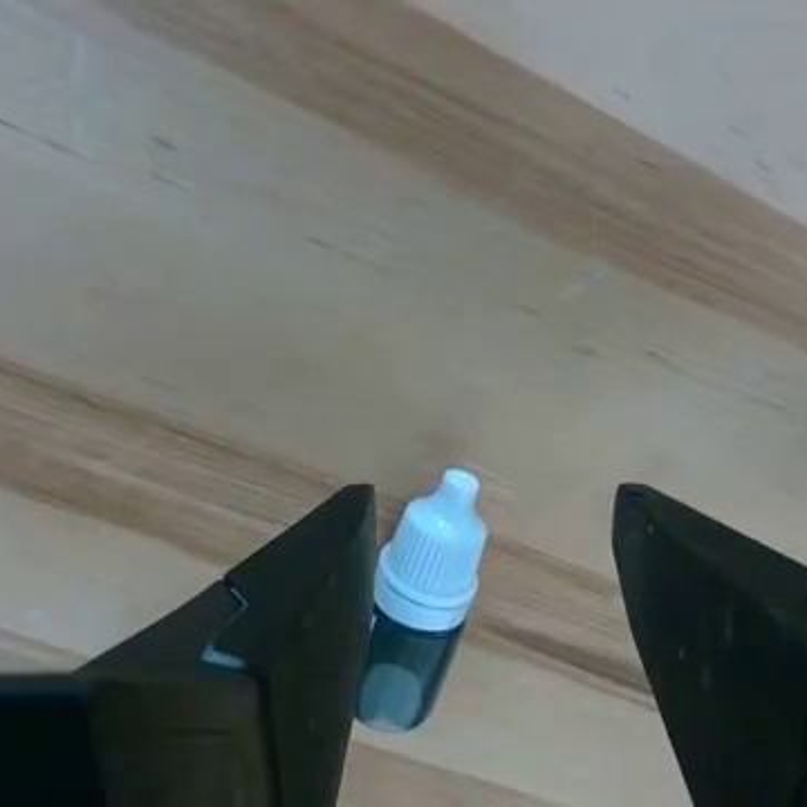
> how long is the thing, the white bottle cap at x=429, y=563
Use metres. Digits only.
0.03
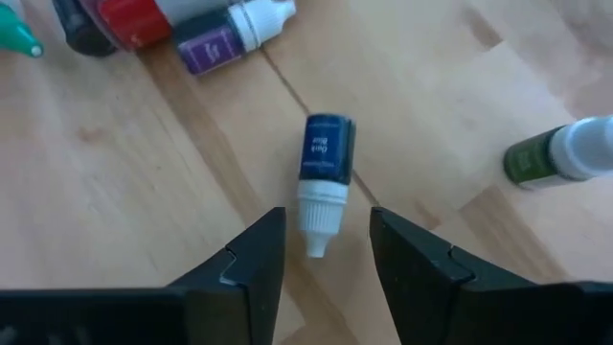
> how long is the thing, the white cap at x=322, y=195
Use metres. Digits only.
0.03
